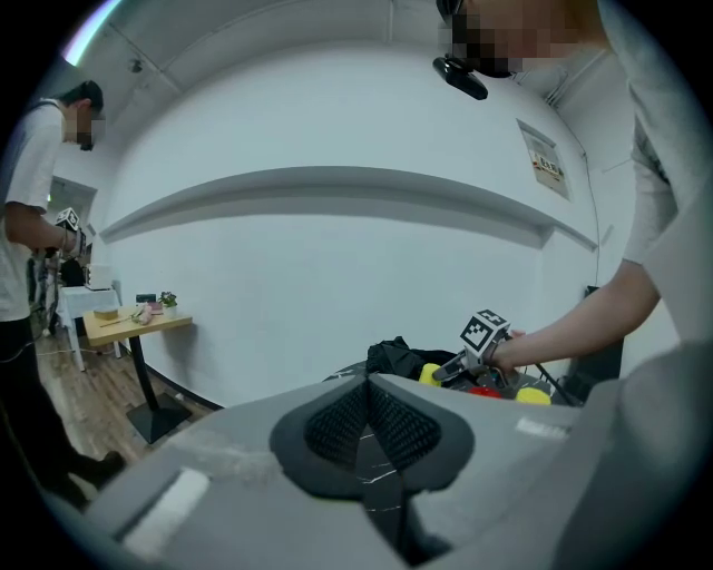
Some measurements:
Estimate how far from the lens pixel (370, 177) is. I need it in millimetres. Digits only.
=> 667
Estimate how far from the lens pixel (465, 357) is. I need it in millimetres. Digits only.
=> 306
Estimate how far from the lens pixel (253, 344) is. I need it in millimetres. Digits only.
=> 801
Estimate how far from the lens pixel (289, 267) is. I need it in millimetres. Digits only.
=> 781
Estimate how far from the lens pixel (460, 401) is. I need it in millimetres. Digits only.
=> 63
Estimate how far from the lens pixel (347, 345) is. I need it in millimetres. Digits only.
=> 786
